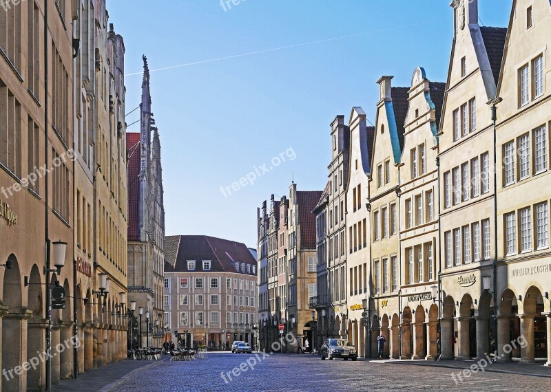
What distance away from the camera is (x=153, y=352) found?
67.4 metres

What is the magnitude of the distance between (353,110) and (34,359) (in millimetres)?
49884

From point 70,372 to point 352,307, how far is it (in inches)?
1627

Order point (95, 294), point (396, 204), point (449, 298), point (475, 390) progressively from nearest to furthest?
point (475, 390)
point (95, 294)
point (449, 298)
point (396, 204)

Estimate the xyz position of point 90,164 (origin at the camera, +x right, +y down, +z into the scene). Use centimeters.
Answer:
(-794, -138, 4166)

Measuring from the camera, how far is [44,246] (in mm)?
24594

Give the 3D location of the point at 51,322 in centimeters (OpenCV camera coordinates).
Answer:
(-616, 347, 2667)

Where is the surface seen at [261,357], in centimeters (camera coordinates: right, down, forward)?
(-109, 1250, 7475)

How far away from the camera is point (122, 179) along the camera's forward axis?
65.1m

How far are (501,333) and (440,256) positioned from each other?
9783 millimetres

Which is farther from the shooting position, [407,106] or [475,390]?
[407,106]

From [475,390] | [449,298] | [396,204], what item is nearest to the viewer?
[475,390]

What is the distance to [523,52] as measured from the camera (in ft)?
135

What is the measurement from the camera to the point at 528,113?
40531 mm

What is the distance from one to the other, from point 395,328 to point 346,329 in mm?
14727

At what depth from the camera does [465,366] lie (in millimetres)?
41062

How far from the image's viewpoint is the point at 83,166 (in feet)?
124

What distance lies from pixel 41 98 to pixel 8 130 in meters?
4.69

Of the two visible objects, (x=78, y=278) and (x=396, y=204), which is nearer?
(x=78, y=278)

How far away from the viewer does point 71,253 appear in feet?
105

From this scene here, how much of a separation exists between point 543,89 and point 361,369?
14075 mm

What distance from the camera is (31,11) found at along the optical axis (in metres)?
22.9

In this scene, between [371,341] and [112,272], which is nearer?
[112,272]
